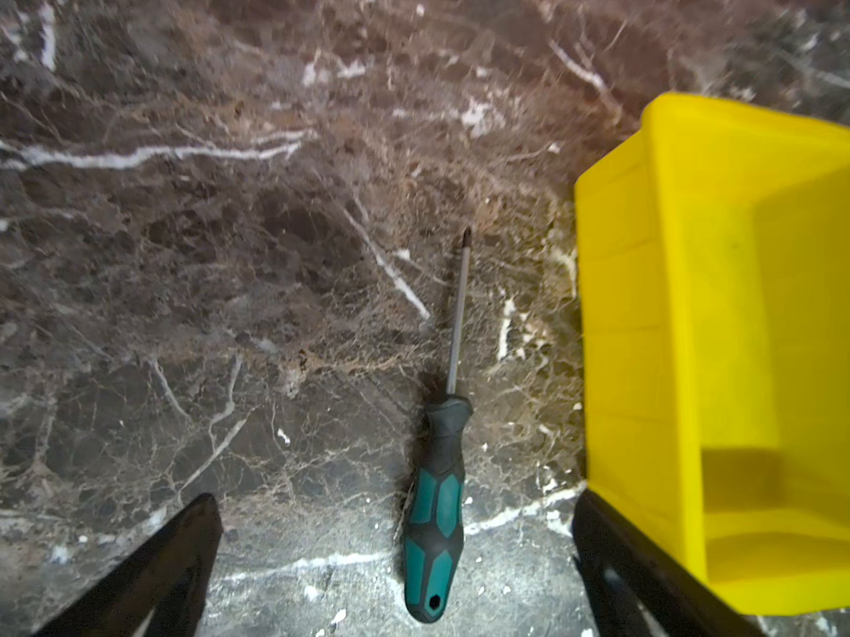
Along the gripper's pointing direction, how far is the fingertip plane from the screwdriver in meters? Tell me briefly. -> 0.055 meters.
Give me the side offset to the yellow bin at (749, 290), measured from the fingertips. Measure in meters. Tell me briefly. -> From here, 0.284 meters to the right.
If the gripper were to line up with the screwdriver, would it shift left or right? Tell me briefly. -> Easy: right.
Please tell me how far I should go up or down in the end effector's frame to center on the screwdriver. Measure in meters. Answer in a sentence. -> It's 0.089 meters down.
